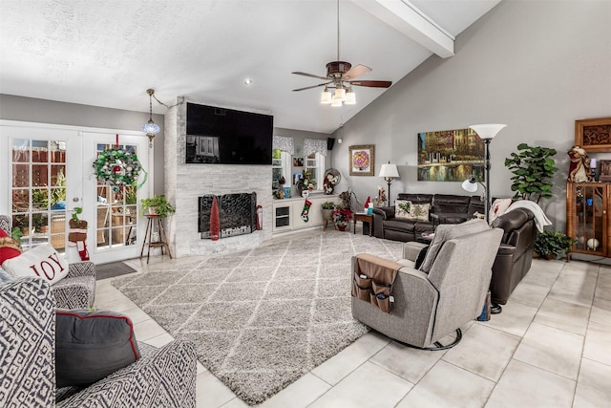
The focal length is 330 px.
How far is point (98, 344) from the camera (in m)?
1.191
